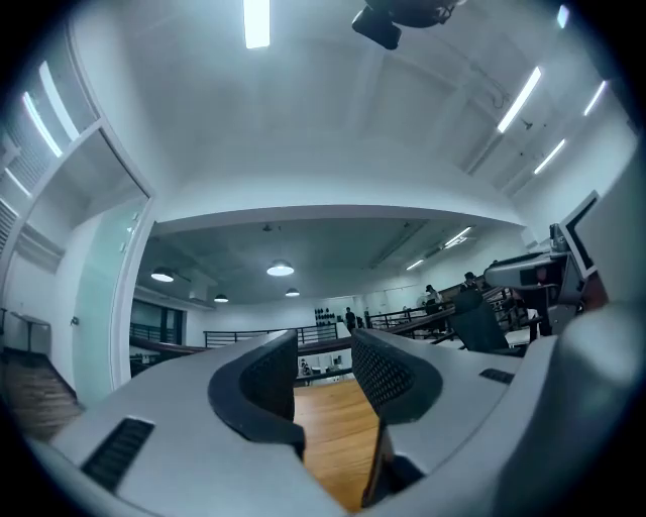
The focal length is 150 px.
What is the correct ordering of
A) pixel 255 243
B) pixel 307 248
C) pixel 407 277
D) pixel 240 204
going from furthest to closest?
pixel 407 277 > pixel 307 248 > pixel 255 243 > pixel 240 204

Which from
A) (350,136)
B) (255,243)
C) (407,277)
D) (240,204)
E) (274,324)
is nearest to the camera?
(240,204)

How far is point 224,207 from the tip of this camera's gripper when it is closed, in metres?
1.69

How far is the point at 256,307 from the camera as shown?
6.48 metres

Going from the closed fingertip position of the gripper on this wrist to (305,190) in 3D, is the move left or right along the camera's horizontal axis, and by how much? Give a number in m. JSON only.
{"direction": "left", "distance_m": 0.201}

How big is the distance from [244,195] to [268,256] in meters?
3.76

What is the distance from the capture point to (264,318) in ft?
21.00

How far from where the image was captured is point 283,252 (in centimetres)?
493.4

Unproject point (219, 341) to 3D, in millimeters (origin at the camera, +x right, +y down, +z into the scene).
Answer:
(-4847, 4016, 5766)

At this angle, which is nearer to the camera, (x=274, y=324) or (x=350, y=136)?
(x=350, y=136)

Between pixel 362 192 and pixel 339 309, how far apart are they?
6.53 meters

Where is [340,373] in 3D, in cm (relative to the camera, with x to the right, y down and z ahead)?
(12.2, 82.3, 91.3)

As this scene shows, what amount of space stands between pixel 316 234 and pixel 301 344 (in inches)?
139.04

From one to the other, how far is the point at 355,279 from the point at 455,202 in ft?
18.77

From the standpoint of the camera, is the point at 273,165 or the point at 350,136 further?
the point at 350,136

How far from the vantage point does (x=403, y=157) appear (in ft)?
7.26

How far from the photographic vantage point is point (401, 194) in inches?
69.01

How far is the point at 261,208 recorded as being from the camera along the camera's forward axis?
4.573 feet

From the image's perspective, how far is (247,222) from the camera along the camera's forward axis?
151.2 cm

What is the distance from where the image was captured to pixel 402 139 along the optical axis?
2348 mm

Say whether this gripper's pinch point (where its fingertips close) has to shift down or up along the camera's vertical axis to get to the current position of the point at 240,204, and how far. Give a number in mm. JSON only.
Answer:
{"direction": "up", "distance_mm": 575}

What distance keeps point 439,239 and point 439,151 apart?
4094 millimetres

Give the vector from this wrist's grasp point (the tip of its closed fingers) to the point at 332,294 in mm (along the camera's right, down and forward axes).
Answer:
(417, 1706, 6750)

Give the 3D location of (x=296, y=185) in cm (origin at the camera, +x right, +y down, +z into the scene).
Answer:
(-29.9, -78.3, 158.2)

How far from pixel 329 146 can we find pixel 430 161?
208.2 cm

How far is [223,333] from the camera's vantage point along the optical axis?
590.0cm

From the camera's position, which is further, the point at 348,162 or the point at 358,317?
the point at 358,317
